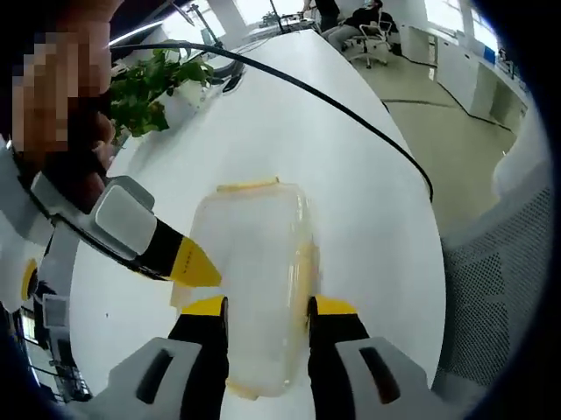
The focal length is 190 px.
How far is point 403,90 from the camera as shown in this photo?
1286 millimetres

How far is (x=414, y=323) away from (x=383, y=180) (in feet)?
0.54

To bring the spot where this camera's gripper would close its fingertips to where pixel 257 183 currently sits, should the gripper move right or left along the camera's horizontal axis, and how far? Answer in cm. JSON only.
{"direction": "left", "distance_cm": 2.6}

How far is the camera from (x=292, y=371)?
13.5cm

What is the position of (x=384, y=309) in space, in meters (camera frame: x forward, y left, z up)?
(0.137, -0.101, -0.092)

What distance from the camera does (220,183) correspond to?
28.2 cm

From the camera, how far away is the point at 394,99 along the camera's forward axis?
1.27 m

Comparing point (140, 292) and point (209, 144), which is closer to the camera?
point (140, 292)

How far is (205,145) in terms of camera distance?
355 millimetres

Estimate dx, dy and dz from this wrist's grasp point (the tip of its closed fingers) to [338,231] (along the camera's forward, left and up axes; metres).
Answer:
(0.065, -0.067, 0.030)

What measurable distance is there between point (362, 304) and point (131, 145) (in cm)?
109.3

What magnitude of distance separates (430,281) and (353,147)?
0.639 feet

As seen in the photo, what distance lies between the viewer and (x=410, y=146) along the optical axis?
3.381ft

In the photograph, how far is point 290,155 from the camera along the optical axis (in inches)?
10.20

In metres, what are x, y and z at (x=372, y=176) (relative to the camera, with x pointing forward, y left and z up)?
(0.203, -0.115, 0.044)

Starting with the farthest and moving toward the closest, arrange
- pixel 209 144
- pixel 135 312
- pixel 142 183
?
pixel 142 183
pixel 209 144
pixel 135 312

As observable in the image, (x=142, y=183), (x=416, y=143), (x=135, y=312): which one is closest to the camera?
(x=135, y=312)

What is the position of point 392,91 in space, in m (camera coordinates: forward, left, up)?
(1.320, -1.165, 1.236)

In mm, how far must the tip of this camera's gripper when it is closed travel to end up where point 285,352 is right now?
95

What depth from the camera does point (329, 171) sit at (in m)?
0.23

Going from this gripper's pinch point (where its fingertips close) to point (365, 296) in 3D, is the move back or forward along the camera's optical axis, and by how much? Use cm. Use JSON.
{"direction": "forward", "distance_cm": 2.5}

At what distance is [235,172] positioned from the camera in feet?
0.92

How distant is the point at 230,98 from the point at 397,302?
0.56 metres

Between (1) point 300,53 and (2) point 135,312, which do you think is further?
(1) point 300,53

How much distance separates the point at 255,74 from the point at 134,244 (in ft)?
2.05

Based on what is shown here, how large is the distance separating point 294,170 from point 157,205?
0.948ft

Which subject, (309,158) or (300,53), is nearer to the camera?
(309,158)
